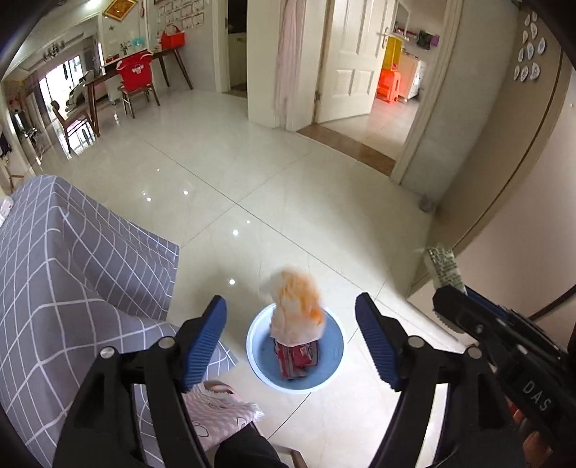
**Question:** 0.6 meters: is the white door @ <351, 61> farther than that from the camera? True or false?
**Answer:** True

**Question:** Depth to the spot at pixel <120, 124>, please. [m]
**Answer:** About 1.72 meters

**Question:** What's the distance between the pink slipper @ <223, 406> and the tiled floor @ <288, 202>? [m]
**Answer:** About 0.92 meters

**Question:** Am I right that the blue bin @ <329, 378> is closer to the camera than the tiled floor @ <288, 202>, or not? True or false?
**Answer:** True

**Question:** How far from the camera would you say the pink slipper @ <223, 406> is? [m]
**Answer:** About 0.38 meters

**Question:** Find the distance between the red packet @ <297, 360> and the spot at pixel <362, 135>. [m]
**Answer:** About 1.68 meters

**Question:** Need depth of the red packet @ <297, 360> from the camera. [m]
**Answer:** About 0.61 meters

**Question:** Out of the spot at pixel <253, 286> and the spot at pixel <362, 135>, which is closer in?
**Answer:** The spot at pixel <253, 286>

